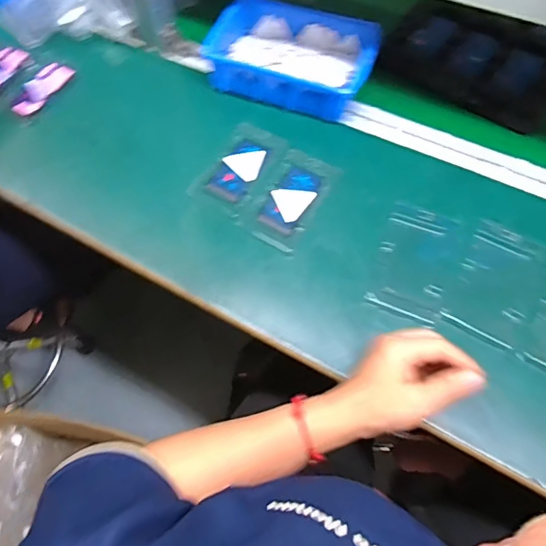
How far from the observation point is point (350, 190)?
0.56 m

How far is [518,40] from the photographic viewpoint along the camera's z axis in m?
0.63

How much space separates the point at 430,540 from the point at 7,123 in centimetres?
64.8

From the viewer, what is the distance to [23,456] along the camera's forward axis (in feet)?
2.80

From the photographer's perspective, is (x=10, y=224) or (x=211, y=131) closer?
(x=211, y=131)

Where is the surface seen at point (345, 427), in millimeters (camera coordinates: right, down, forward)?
(56, 125, 418)

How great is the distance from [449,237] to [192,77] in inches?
15.53

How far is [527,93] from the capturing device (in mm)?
608

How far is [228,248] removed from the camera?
1.789ft

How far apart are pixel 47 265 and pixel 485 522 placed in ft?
2.38

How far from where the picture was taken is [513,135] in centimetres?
59.5

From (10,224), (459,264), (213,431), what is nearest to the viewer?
(213,431)

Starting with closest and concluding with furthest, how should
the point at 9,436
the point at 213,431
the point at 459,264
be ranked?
1. the point at 213,431
2. the point at 459,264
3. the point at 9,436

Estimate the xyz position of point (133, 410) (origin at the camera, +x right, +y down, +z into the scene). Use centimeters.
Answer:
(-35.3, 33.4, 117.1)

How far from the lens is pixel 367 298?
523 mm

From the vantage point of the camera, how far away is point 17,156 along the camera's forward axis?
0.58 meters

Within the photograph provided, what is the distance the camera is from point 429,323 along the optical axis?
20.02 inches

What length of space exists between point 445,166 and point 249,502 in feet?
1.48

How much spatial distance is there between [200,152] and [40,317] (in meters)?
0.70

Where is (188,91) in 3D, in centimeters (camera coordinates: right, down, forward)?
(-12.1, -25.7, 62.3)

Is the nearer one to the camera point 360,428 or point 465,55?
point 360,428

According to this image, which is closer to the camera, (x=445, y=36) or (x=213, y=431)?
(x=213, y=431)

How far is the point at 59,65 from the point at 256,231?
38.9cm
